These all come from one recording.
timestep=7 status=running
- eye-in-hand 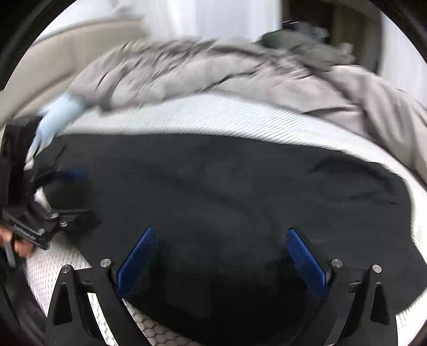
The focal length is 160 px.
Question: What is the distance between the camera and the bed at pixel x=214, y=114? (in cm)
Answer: The camera is separated from the bed at pixel x=214, y=114 by 38.1 cm.

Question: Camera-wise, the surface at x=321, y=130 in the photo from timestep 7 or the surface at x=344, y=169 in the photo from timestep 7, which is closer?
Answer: Between the surface at x=321, y=130 in the photo from timestep 7 and the surface at x=344, y=169 in the photo from timestep 7, the one that comes first in depth is the surface at x=344, y=169 in the photo from timestep 7.

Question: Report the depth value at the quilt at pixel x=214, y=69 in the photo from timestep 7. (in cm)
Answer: Seen from the camera, the quilt at pixel x=214, y=69 in the photo from timestep 7 lies at a depth of 47.6 cm.

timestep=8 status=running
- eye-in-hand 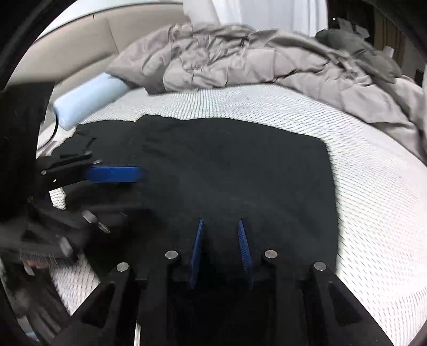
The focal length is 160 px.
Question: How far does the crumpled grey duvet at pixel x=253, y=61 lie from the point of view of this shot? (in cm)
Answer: The estimated depth of the crumpled grey duvet at pixel x=253, y=61 from the camera is 41.7 cm.

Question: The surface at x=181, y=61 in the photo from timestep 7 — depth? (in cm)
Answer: The surface at x=181, y=61 in the photo from timestep 7 sits 55.0 cm from the camera.

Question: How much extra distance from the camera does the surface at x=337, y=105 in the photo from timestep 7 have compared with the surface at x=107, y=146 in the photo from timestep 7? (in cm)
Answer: From the camera, the surface at x=337, y=105 in the photo from timestep 7 is more distant than the surface at x=107, y=146 in the photo from timestep 7 by 7.0 cm.

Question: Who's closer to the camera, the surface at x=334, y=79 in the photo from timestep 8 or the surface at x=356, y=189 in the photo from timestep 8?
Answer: Between the surface at x=334, y=79 in the photo from timestep 8 and the surface at x=356, y=189 in the photo from timestep 8, the one that comes first in depth is the surface at x=356, y=189 in the photo from timestep 8.

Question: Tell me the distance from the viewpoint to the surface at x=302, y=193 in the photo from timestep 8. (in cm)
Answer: Seen from the camera, the surface at x=302, y=193 in the photo from timestep 8 lies at a depth of 15.3 cm.

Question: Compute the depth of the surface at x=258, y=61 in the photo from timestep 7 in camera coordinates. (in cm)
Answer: The camera sees the surface at x=258, y=61 in the photo from timestep 7 at a depth of 45.8 cm.

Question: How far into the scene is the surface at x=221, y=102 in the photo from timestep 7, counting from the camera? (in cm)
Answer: From the lens, the surface at x=221, y=102 in the photo from timestep 7 is about 44.5 cm away.

